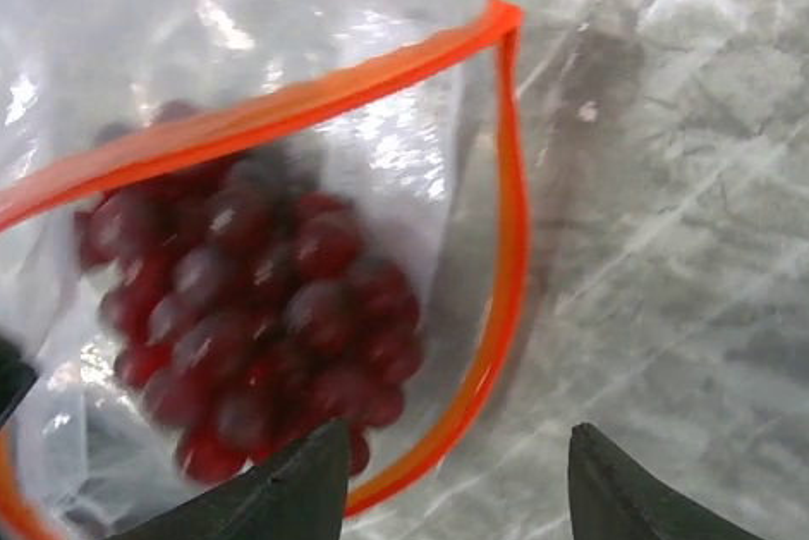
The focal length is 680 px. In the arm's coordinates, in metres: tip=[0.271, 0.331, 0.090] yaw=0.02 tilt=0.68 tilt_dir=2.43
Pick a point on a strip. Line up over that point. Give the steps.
Strip: pixel (261, 107)
Where the gripper would land: (590, 324)
Gap right in the picture ≈ -0.049 m
Gap up in the picture ≈ 0.066 m
Picture right, in the arm's axes = (cos(yaw), sin(yaw)) = (cos(0.02), sin(0.02)) = (1.000, 0.020)
Picture up, in the arm's axes = (-sin(yaw), cos(yaw)) = (-0.020, 1.000)
Move = gap right × picture right + gap up × picture up = -0.049 × (1.000, 0.020) + 0.066 × (-0.020, 1.000) = (-0.050, 0.065) m
Goal = tip + move = (0.271, 0.331) + (-0.050, 0.065) = (0.221, 0.396) m
Length of the move = √((-0.050)² + 0.065²) = 0.082 m
Lined up before the move (within 0.02 m)? 0.082 ≥ 0.02, so no
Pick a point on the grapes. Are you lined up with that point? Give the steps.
Grapes: pixel (251, 332)
Where the gripper would land: (590, 324)
Gap right in the picture ≈ -0.081 m
Gap up in the picture ≈ 0.001 m
Picture right, in the arm's axes = (cos(yaw), sin(yaw)) = (cos(0.02), sin(0.02)) = (1.000, 0.020)
Picture up, in the arm's axes = (-sin(yaw), cos(yaw)) = (-0.020, 1.000)
Move = gap right × picture right + gap up × picture up = -0.081 × (1.000, 0.020) + 0.001 × (-0.020, 1.000) = (-0.081, -0.001) m
Goal = tip + move = (0.271, 0.331) + (-0.081, -0.001) = (0.190, 0.330) m
Length of the move = √((-0.081)² + (-0.001)²) = 0.081 m
Lined up (within 0.02 m)? 0.081 ≥ 0.02, so no
